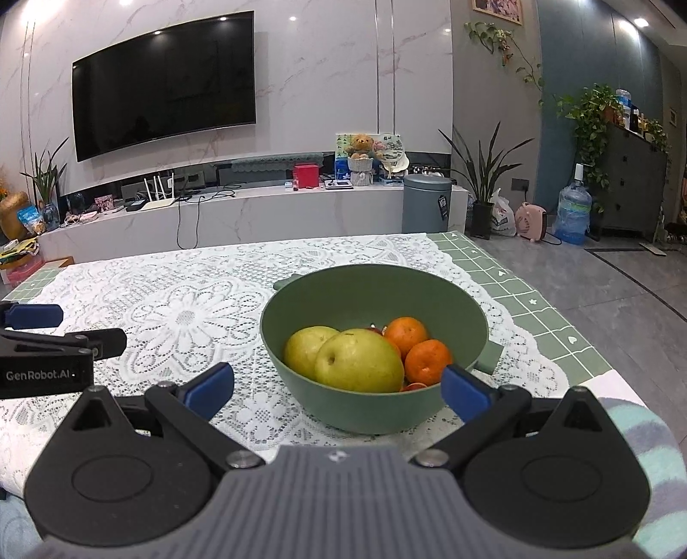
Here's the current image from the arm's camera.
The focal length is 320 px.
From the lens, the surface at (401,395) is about 19 centimeters away.
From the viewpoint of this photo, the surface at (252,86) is 143 centimeters away.
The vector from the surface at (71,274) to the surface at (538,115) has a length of 266 centimeters.
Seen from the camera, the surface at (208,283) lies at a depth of 50 centimeters.
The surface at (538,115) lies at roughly 173 centimeters from the camera.
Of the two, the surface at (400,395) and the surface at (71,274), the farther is the surface at (71,274).
